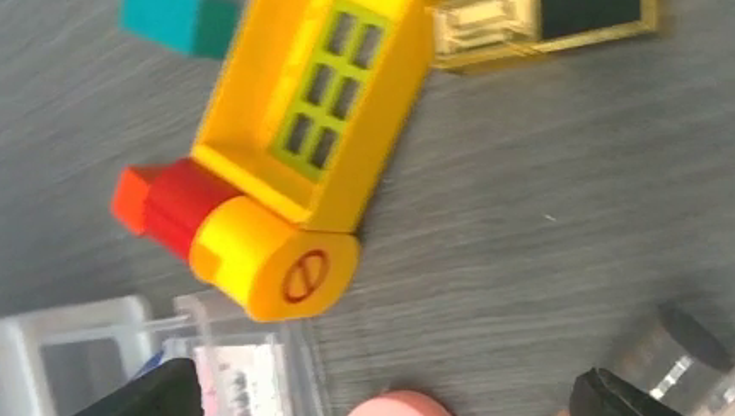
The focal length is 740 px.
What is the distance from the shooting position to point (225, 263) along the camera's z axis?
26.9 cm

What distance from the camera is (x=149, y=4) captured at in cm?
33.7

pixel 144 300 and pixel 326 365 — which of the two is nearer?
pixel 326 365

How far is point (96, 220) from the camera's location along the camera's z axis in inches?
16.25

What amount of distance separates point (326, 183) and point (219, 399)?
141mm

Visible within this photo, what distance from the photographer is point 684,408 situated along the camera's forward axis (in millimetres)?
219

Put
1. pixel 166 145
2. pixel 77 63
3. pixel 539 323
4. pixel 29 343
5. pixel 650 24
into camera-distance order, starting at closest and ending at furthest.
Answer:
pixel 650 24
pixel 539 323
pixel 29 343
pixel 166 145
pixel 77 63

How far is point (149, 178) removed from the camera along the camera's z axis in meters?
0.353

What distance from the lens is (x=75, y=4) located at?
40.9 centimetres

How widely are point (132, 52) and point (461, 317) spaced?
220 millimetres

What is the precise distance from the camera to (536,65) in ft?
0.856

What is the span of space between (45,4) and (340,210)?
247 mm

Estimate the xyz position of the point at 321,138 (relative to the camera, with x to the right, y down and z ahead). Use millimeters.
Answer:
(-18, -28, 309)

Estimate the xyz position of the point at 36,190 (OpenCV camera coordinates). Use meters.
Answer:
(-0.194, -0.009, 0.444)

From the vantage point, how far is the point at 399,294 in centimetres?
29.9

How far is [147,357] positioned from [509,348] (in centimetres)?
21.1

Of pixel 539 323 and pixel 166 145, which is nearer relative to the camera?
pixel 539 323

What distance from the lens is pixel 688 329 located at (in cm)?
22.2

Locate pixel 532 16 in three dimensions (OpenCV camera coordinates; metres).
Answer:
(0.052, -0.060, 0.239)

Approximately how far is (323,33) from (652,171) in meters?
0.142

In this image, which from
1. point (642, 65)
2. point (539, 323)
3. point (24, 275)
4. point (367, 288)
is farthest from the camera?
point (24, 275)

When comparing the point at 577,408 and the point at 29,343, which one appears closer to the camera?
the point at 577,408

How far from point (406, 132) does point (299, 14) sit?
6.6 cm
